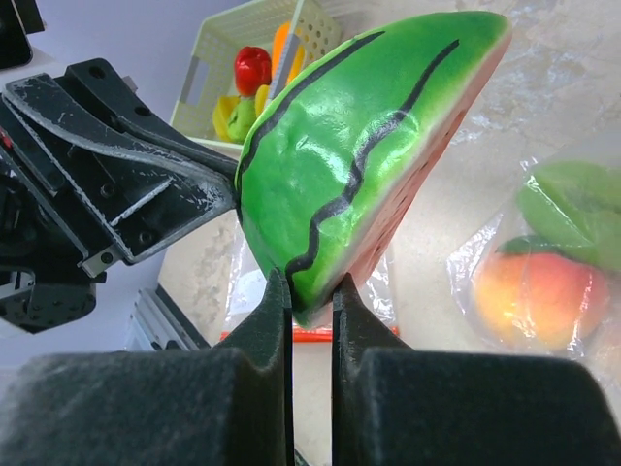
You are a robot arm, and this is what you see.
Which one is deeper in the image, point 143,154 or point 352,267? The farther one is point 143,154.
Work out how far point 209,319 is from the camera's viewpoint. Roughly 24.0 inches.
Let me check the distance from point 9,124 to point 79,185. I get 1.6 inches.
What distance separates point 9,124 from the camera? I'd estimate 7.0 inches.
